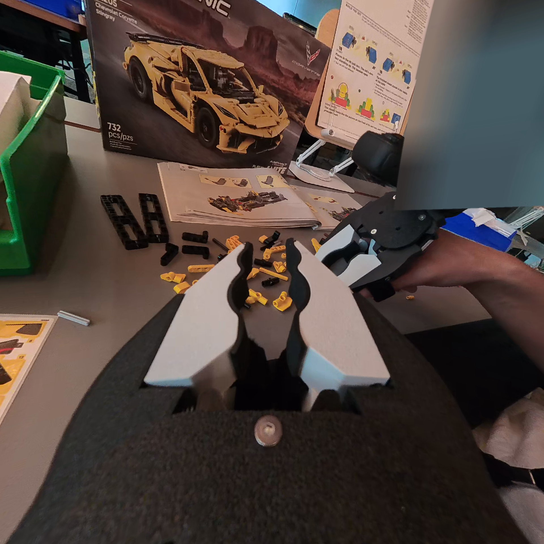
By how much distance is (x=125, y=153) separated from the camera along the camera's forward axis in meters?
0.405

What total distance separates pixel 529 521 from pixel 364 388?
24.0 centimetres

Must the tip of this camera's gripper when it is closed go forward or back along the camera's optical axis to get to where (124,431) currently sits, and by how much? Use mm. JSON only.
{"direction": "back", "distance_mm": 100}

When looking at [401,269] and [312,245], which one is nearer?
[401,269]

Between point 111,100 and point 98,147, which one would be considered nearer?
point 111,100

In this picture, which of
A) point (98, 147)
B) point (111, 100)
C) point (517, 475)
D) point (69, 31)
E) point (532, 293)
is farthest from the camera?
point (69, 31)

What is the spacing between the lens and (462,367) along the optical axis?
264mm

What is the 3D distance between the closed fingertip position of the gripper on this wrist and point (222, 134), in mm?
411

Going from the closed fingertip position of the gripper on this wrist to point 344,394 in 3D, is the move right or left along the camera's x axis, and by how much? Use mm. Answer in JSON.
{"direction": "right", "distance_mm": 20}

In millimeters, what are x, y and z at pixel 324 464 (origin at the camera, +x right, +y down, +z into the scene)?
(10, 38, 45)

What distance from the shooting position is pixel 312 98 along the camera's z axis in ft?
1.603

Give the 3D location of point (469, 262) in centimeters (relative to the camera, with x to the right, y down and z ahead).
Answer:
(19.8, -1.0, 23.0)

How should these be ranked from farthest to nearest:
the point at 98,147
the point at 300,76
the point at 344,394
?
the point at 300,76 → the point at 98,147 → the point at 344,394

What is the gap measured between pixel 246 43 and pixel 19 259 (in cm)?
45.0

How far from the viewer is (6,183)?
140mm

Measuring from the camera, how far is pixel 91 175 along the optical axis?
327 mm

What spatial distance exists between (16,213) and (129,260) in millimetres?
96

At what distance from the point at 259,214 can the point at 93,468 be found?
0.382 m

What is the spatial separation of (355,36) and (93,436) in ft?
2.507

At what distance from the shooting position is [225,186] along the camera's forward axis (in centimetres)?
44.1

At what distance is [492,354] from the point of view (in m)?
0.303

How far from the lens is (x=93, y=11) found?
291 mm

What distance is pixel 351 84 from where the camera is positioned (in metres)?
0.547

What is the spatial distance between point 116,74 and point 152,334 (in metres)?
0.448

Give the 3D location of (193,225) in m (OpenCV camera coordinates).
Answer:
(-0.110, -0.065, 0.322)

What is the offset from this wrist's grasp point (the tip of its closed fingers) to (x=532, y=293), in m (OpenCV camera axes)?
(0.254, 0.035, 0.070)
